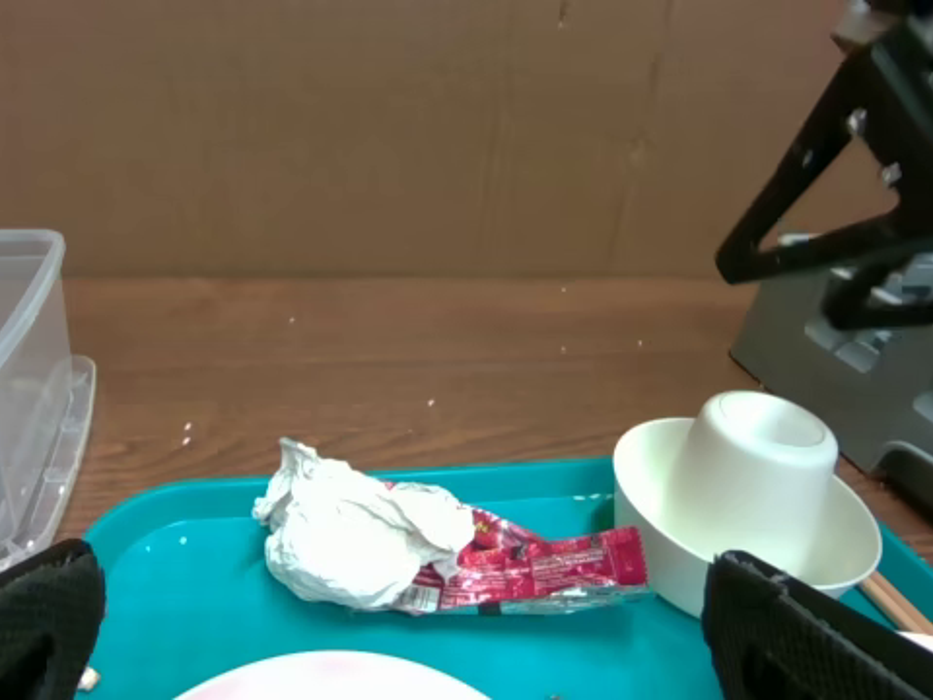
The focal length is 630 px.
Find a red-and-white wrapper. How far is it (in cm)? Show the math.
Position in the image: (527, 574)
Endpoints: (521, 529), (521, 613)
Span in pixels = 613 - 529 = 84 px
Actual span ~ 3.8 cm
Depth = focal length * actual span / span in pixels = 630 * 3.8 / 84 = 28.5 cm
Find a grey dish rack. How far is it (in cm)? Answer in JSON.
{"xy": [916, 389], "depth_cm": 37.3}
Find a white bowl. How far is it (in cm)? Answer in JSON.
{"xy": [846, 545], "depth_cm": 28.8}
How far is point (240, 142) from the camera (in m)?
0.544
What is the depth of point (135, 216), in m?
0.563
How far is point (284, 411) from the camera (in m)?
0.420
